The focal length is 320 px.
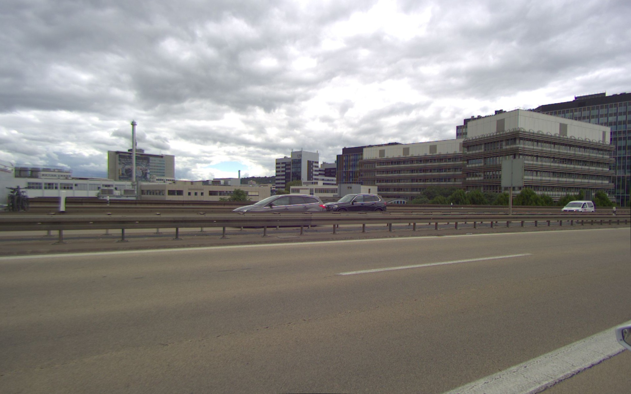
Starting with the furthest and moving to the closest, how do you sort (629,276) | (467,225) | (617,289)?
(467,225) > (629,276) > (617,289)

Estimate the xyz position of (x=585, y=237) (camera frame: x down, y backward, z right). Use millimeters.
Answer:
(1436, -12511, 10353)

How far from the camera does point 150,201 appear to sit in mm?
22648

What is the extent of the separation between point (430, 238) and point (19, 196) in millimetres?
15922

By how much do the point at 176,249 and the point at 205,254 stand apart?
96 centimetres

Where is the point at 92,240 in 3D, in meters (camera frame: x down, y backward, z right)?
(0.98, -8.00, -5.57)

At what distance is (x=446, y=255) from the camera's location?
314 inches

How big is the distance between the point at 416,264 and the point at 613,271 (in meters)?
4.15

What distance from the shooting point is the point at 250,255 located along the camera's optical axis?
733 centimetres

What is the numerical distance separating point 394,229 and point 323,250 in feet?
16.9

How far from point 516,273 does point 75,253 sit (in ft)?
29.5

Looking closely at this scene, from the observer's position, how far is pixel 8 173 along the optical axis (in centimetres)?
1275

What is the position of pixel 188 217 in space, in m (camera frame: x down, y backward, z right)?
(0.50, -9.14, -3.65)

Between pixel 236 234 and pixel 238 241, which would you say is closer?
pixel 238 241

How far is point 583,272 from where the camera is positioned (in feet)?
21.9

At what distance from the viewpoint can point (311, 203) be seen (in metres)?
15.0

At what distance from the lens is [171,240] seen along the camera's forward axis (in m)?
8.54

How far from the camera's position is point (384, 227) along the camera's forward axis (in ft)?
43.8

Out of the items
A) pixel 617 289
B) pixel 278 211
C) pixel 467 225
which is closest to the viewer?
pixel 617 289

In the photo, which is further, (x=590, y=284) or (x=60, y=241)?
(x=60, y=241)

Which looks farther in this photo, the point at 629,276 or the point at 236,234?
the point at 236,234

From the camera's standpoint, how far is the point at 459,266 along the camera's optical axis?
6.80 metres

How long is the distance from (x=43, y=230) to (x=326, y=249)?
7.62 meters
